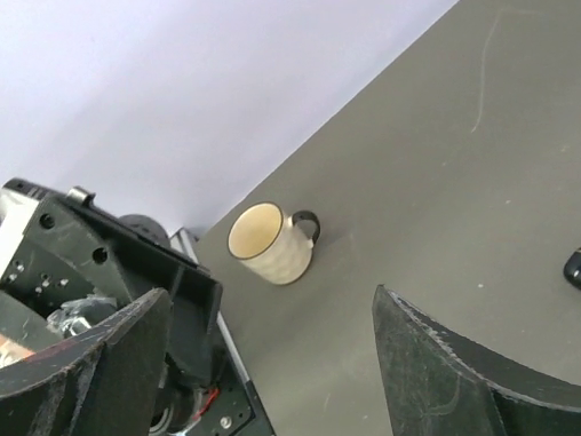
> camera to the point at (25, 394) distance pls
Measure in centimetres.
6.5 centimeters
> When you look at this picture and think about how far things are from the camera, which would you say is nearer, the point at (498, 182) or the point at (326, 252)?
the point at (498, 182)
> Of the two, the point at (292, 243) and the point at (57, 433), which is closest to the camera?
the point at (57, 433)
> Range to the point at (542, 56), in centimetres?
60.2 centimeters
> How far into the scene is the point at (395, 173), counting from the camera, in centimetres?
63.0 centimeters
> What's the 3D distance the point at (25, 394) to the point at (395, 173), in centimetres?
60.1 centimeters
